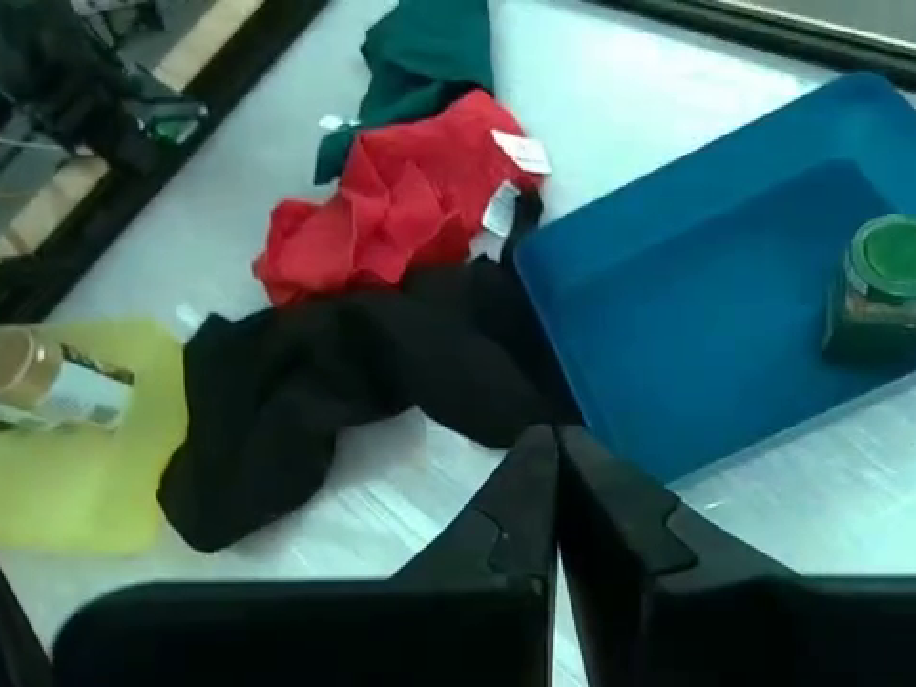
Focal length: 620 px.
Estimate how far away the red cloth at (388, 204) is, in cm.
50.7
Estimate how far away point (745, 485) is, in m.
0.378
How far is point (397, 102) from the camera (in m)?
0.547
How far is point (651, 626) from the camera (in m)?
0.058
